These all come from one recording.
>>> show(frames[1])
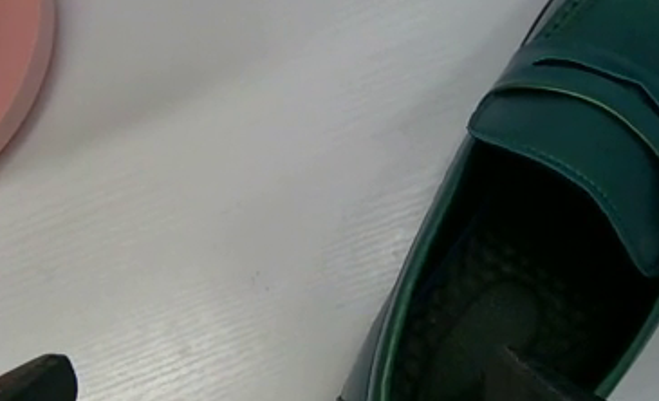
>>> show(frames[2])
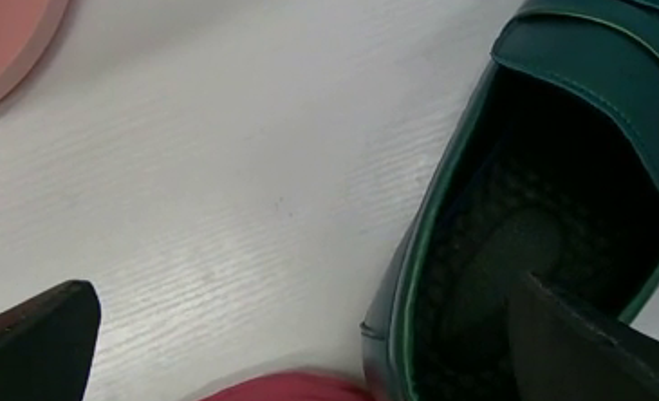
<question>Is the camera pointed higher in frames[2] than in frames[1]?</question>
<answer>No</answer>
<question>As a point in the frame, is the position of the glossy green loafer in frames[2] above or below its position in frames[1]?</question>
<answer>Above</answer>
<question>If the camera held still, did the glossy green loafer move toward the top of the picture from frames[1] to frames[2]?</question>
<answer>Yes</answer>
